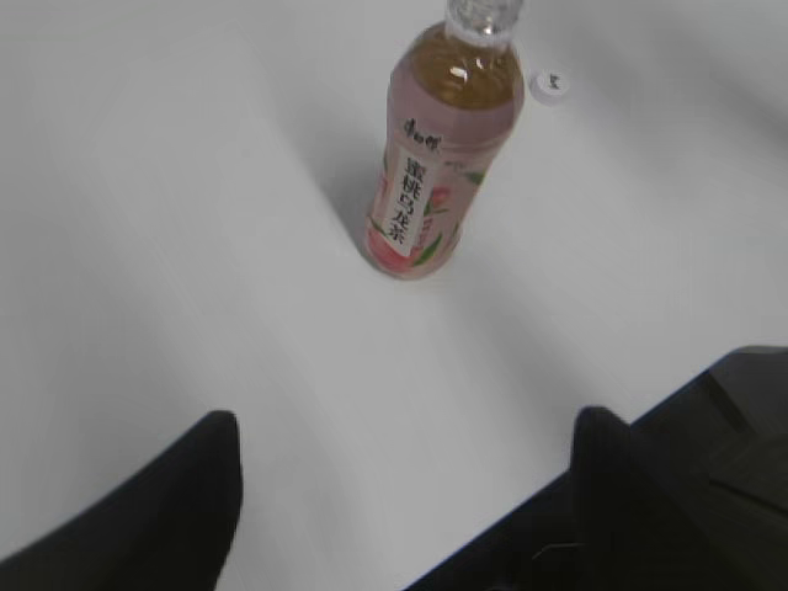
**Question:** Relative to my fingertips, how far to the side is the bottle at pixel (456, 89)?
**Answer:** right by 23 mm

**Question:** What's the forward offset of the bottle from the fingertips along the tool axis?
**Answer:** 170 mm

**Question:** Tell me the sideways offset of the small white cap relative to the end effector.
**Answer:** right by 119 mm

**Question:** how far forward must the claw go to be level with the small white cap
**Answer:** 411 mm

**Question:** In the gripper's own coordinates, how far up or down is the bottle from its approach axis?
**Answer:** up by 54 mm

